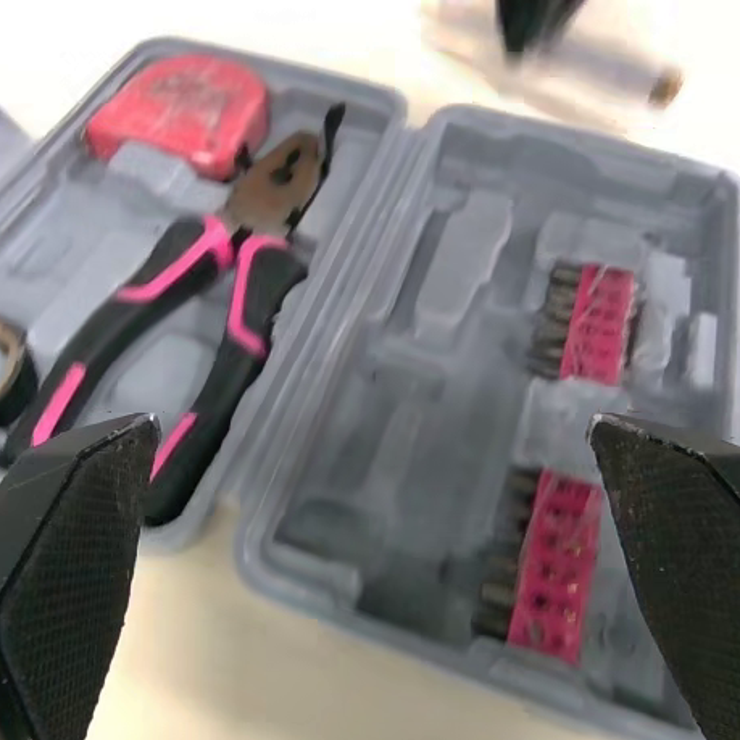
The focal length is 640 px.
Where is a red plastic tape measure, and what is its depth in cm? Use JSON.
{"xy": [197, 105], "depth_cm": 23.9}
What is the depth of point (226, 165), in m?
0.232
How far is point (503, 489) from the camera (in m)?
0.176
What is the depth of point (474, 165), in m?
0.241
